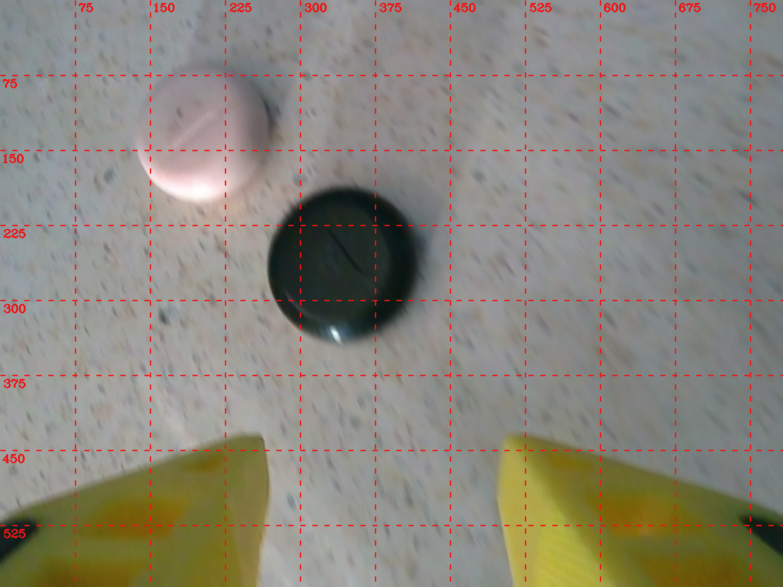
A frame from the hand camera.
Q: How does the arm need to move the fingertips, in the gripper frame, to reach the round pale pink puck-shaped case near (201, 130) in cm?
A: 6.0 centimeters left, 2.9 centimeters up, 11.7 centimeters forward
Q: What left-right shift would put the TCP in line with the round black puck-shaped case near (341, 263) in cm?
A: 1.2 centimeters left
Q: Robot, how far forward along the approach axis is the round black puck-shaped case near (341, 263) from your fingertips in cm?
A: roughly 8.4 centimeters
